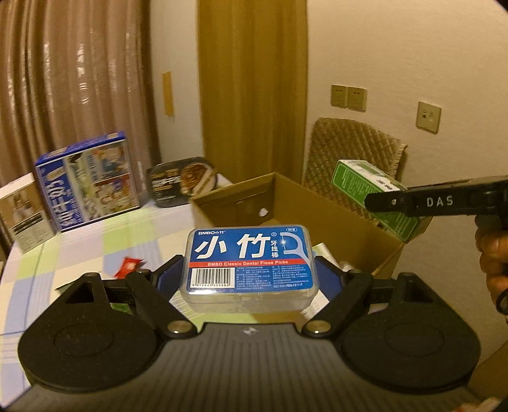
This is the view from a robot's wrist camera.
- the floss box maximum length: 7.6 cm
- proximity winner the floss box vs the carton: the floss box
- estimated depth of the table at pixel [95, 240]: 51.7 cm
